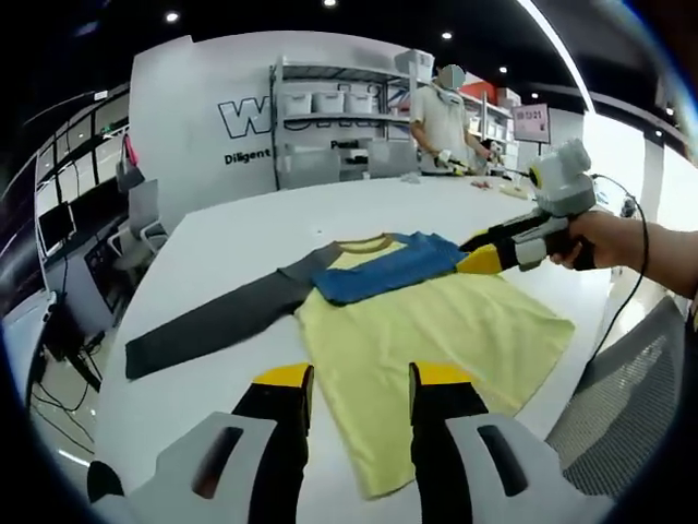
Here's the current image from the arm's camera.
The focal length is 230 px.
Pick the farther one: the collar at (365, 245) or the standing person at (442, 115).
standing person
The spot at pixel (307, 170) is how far from the camera (m)? Just the number.
1.93
How much distance separates the camera from the spot at pixel (305, 293) (m)? Just the number.
0.35
What distance separates the spot at pixel (224, 154) from the camera (m)? Just the number.
2.06
the camera and the spot at pixel (325, 82) less than 5 m apart?
Yep
At what distance from the camera does the spot at pixel (442, 137) appear (m)? Just the number.
1.29
